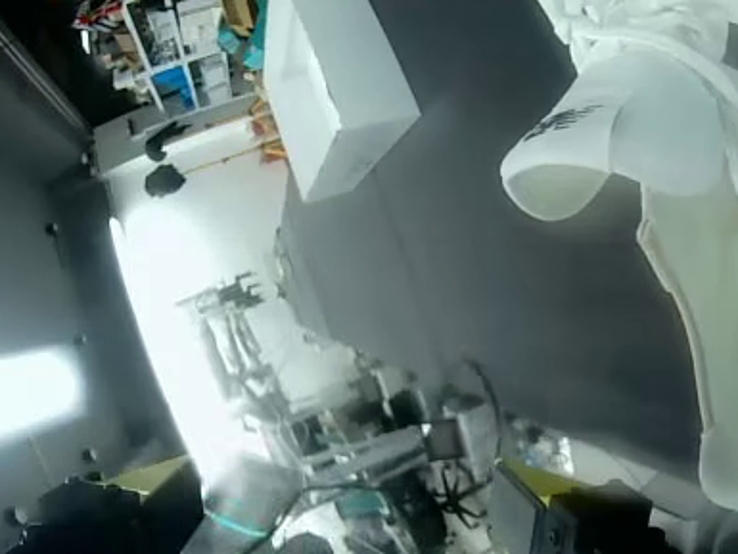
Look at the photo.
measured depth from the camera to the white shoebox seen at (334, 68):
0.422 metres
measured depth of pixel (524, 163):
0.099 metres
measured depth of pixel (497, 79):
0.308 metres
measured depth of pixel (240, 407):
1.481 metres
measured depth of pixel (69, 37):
3.141 metres
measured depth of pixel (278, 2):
0.465 metres
